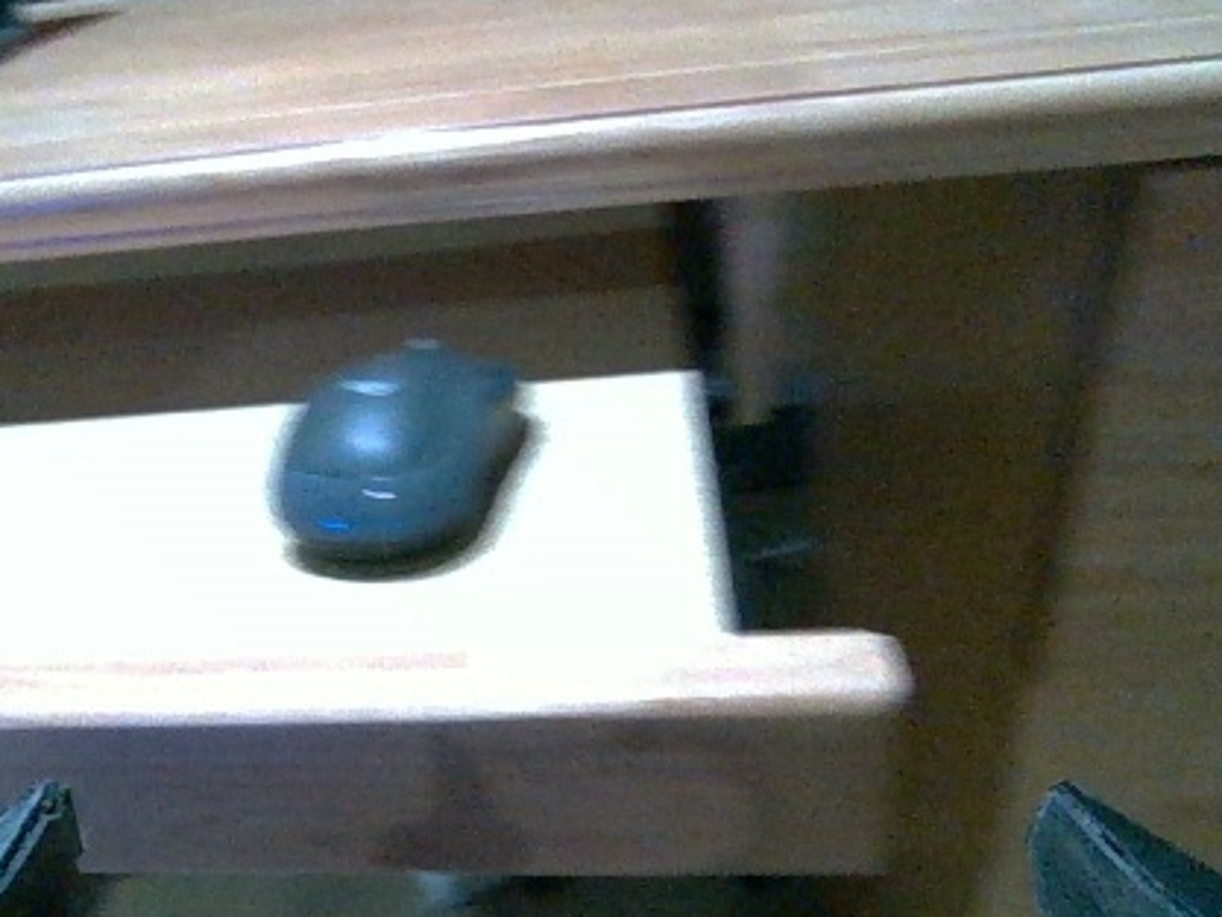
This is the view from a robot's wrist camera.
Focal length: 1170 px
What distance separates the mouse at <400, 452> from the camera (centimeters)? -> ~29.1 cm
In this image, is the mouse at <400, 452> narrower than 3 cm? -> no
